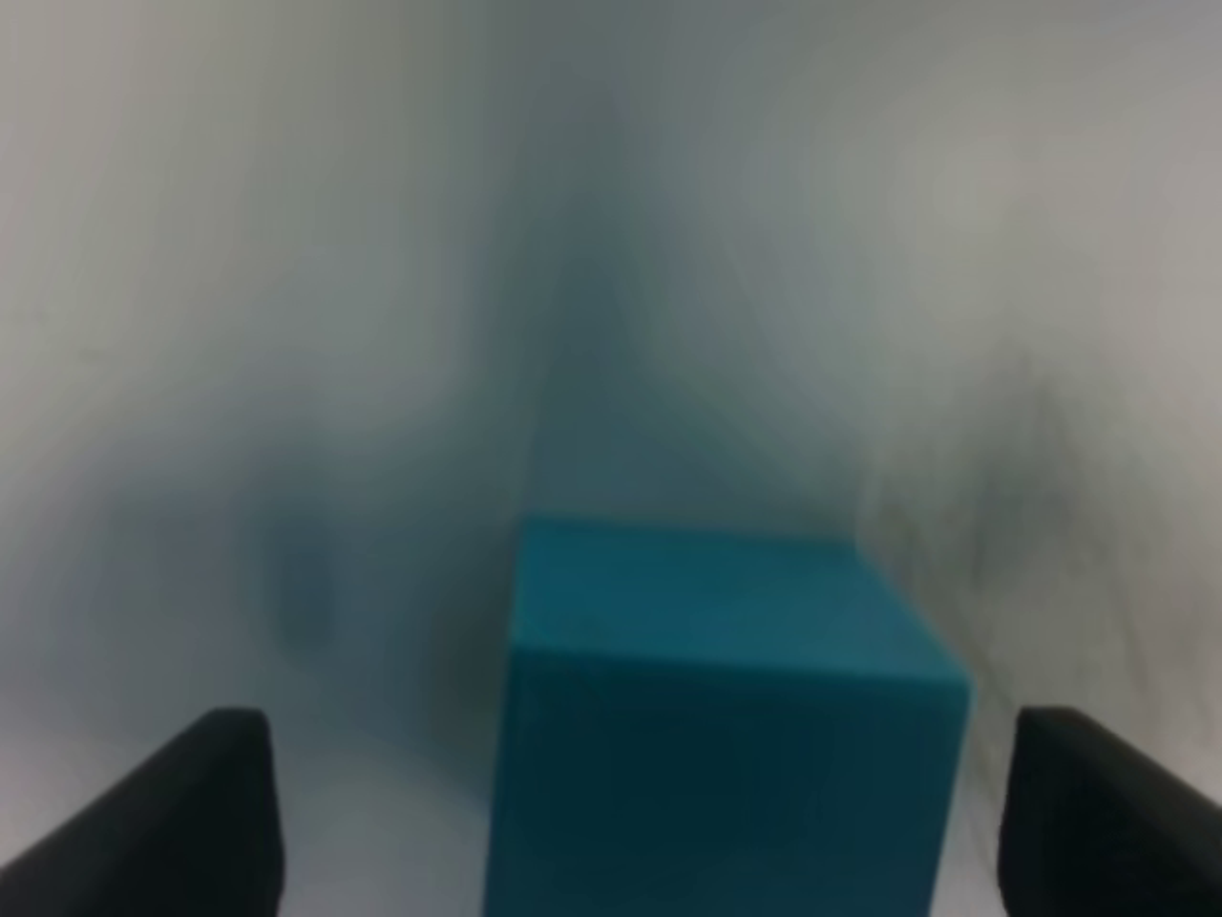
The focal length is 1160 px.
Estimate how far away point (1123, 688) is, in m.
0.13
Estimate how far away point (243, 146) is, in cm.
11.5
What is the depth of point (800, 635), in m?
0.11
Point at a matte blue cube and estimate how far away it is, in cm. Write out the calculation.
Pixel: (736, 717)
Endpoints: (505, 717), (960, 752)
Size in pixels = √((960 − 505)² + (752 − 717)²) = 456 px
Real size ≈ 4.1 cm
Distance from the camera = focal length × real size / size in pixels = 1160 × 4.1 / 456 = 10.4 cm
